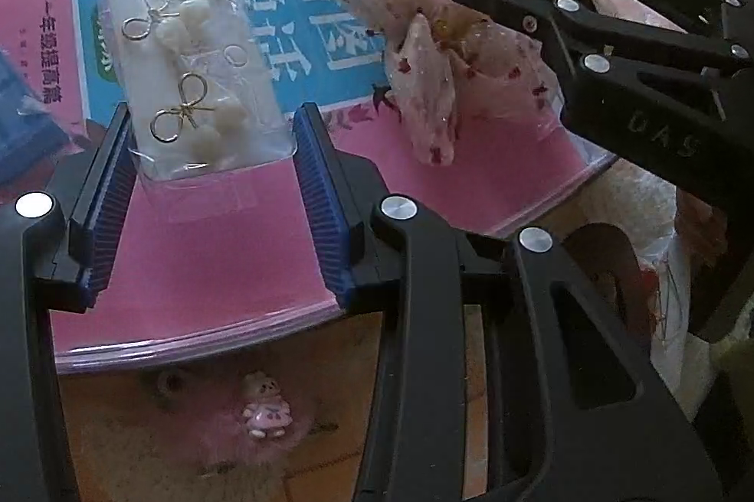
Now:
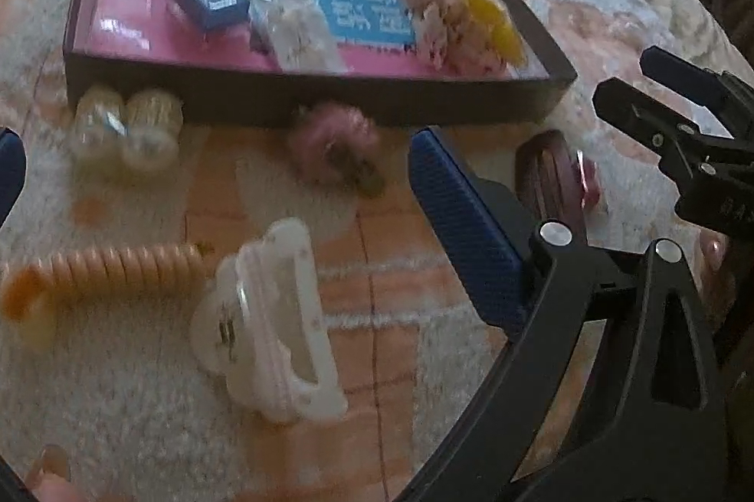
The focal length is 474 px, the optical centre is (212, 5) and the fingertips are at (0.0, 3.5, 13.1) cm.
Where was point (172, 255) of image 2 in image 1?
out of view
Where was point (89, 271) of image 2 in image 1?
out of view
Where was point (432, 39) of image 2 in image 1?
[430, 103]
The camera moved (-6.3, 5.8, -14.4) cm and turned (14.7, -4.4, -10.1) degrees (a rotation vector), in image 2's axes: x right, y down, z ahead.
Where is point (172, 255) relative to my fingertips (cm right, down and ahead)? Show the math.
In image 1: out of view, so can't triangulate
Depth ≈ 14.4 cm
Right of the camera ≈ -1.4 cm
Down from the camera ≈ 8.5 cm
From the fingertips = (right, down, depth) − fingertips = (-1.4, 8.5, 14.4) − (0.0, 3.5, 13.1) = (-1.4, 5.0, 1.3) cm
If I closed now, would that point be between the fingertips? no
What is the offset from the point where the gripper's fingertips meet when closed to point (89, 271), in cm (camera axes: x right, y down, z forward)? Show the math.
In image 1: out of view, so can't triangulate
Depth ≈ 13.4 cm
Right of the camera ≈ -4.1 cm
Down from the camera ≈ 8.8 cm
From the fingertips = (right, down, depth) − fingertips = (-4.1, 8.8, 13.4) − (0.0, 3.5, 13.1) = (-4.1, 5.3, 0.3) cm
If I closed now, would that point be between the fingertips? no
